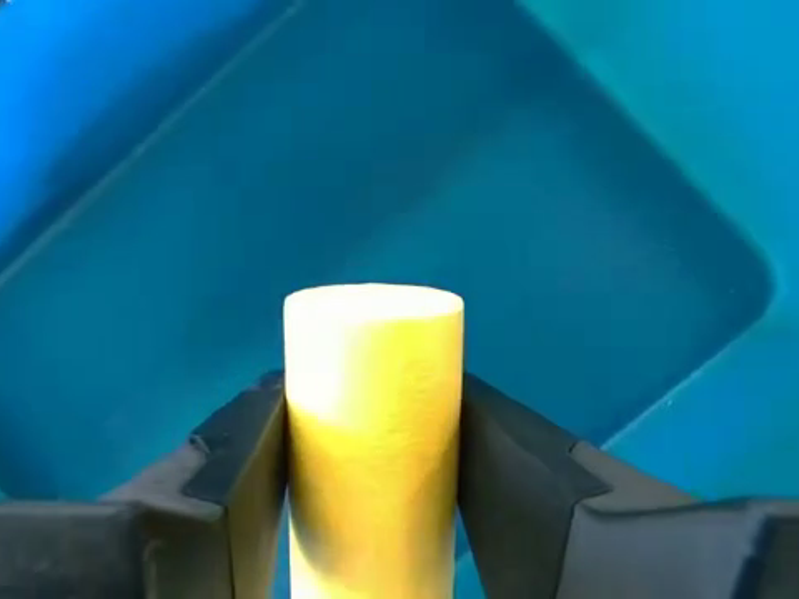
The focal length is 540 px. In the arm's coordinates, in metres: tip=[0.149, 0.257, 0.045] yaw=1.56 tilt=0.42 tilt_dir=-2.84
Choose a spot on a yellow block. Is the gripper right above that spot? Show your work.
Yellow block: at (372, 360)
Going straight down, the gripper lands at: (371, 398)
Error right in the image ≈ 0.002 m
Error up in the image ≈ 0.009 m
Image right, in the arm's axes = (cos(yaw), sin(yaw)) = (cos(1.56), sin(1.56)) = (0.011, 1.000)
Image up, in the arm's axes = (-sin(yaw), cos(yaw)) = (-1.000, 0.011)
Move = error right * image right + error up * image up = 0.002 * (0.011, 1.000) + 0.009 * (-1.000, 0.011) = (-0.009, 0.002) m
New position = tip + move = (0.149, 0.257) + (-0.009, 0.002) = (0.140, 0.259) m
Length of the move = sqrt((-0.009)^2 + 0.002^2) = 0.009 m
Lined up (within 0.02 m)? 0.009 < 0.02, so yes
